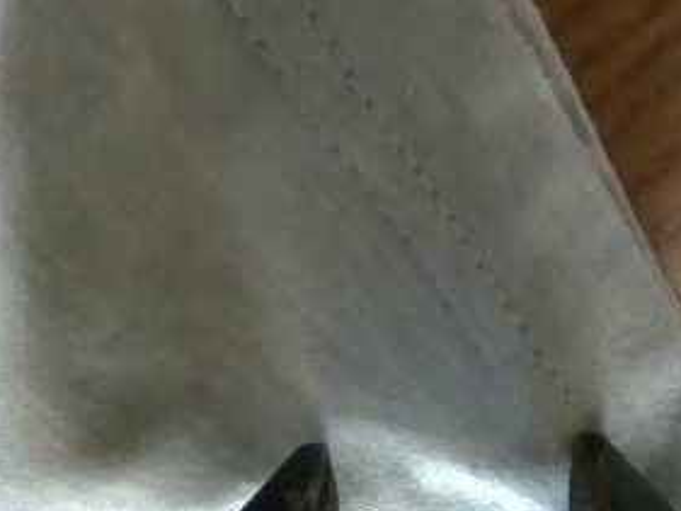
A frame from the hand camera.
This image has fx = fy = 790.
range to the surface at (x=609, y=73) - 80 mm.
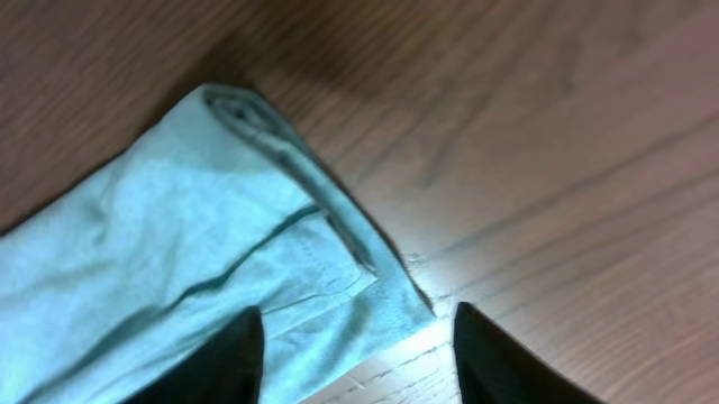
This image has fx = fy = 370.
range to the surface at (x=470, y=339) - 81 mm.
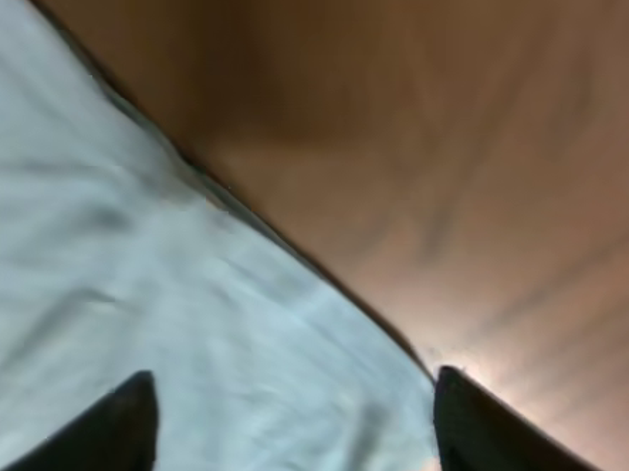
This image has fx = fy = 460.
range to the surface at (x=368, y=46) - 168 mm.
